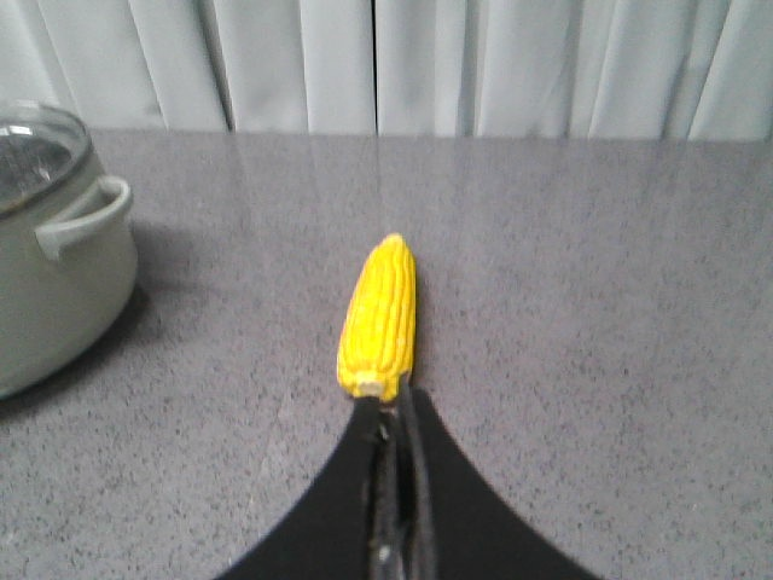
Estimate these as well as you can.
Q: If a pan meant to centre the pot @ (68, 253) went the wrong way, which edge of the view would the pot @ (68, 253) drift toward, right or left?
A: Left.
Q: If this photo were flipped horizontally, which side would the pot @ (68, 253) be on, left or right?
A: Right.
